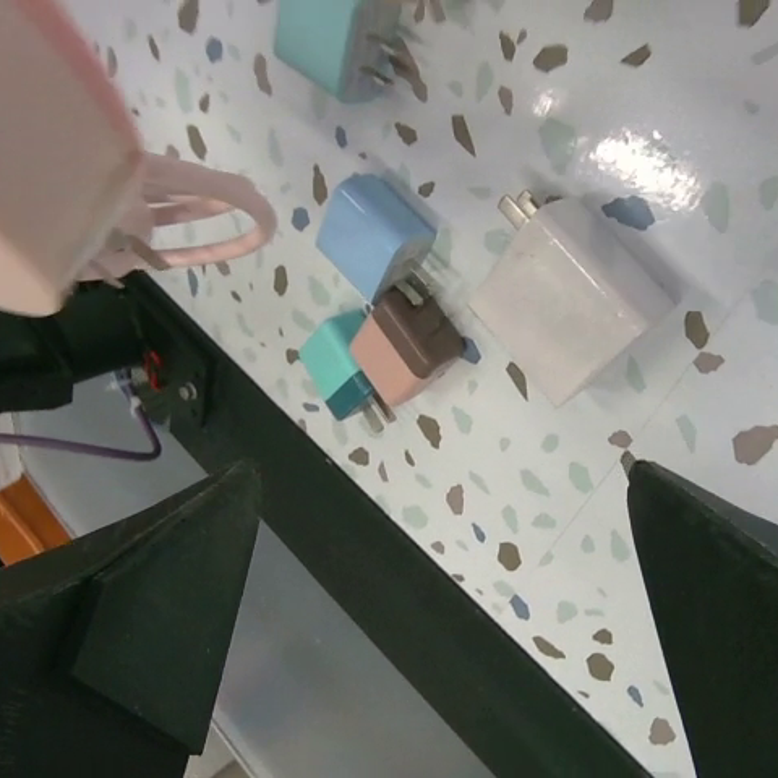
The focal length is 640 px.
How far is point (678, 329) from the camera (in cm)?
23.1
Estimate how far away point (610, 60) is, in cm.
21.1
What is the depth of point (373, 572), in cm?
41.8
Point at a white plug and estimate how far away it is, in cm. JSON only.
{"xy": [568, 299], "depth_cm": 22.3}
